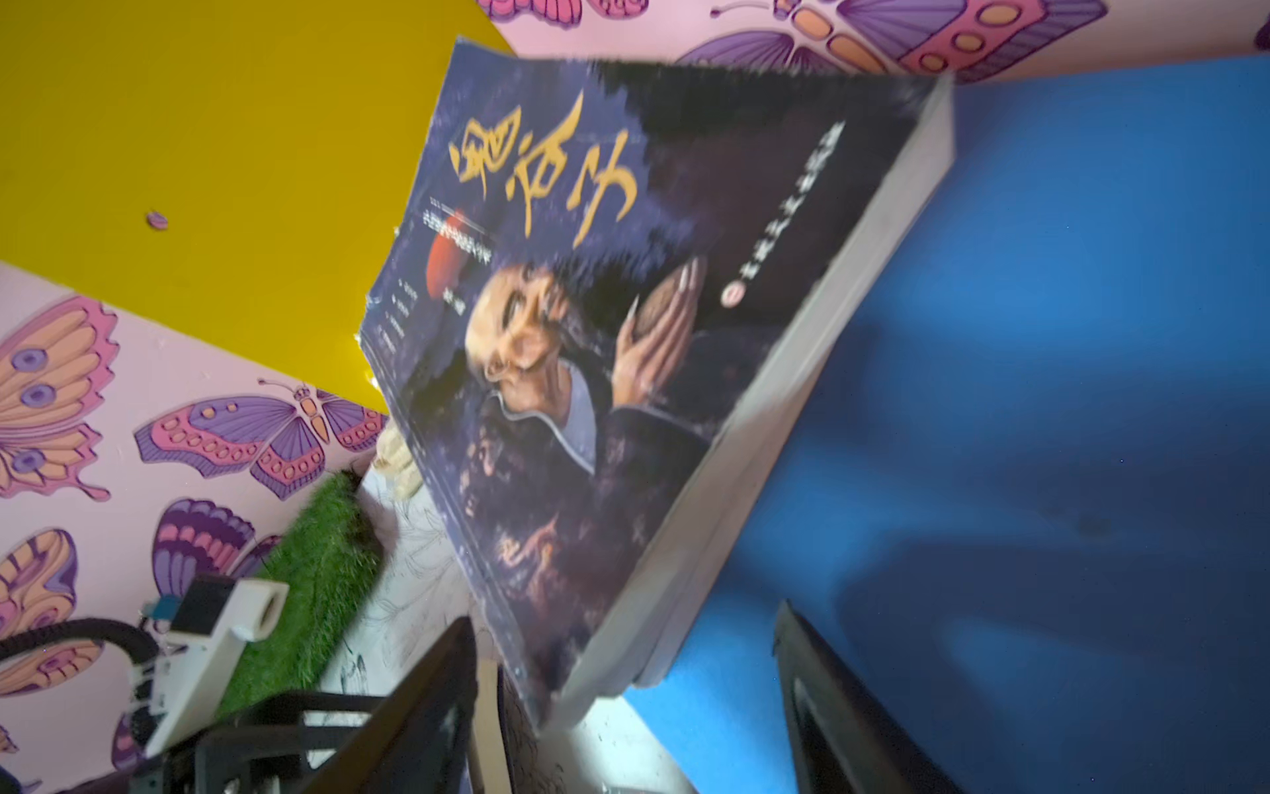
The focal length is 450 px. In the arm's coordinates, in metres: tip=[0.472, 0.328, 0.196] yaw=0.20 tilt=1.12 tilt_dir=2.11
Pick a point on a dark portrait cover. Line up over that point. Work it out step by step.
Dark portrait cover: pixel (619, 309)
Going straight down, the gripper lands at: (618, 642)
Error right in the picture ≈ 0.013 m
Error up in the picture ≈ 0.067 m
Picture right, in the arm's axes = (cos(yaw), sin(yaw)) = (cos(0.20), sin(0.20)) = (0.980, 0.199)
Picture up, in the arm's axes = (-sin(yaw), cos(yaw)) = (-0.199, 0.980)
Move = error right × picture right + error up × picture up = 0.013 × (0.980, 0.199) + 0.067 × (-0.199, 0.980) = (-0.001, 0.068) m
New position = tip + move = (0.472, 0.328) + (-0.001, 0.068) = (0.471, 0.396) m
Length of the move = √((-0.001)² + 0.068²) = 0.068 m
Lined up before moving (within 0.02 m)? 0.068 ≥ 0.02, so no
